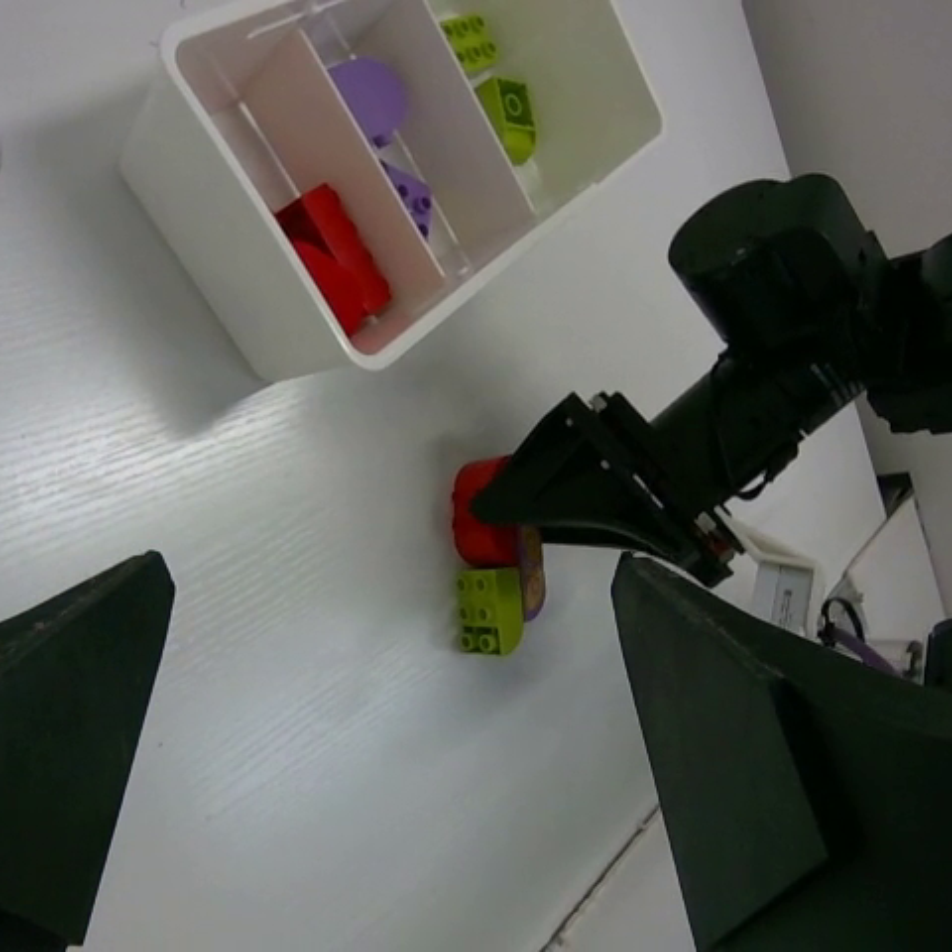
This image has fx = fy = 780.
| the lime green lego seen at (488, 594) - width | 0.036 m |
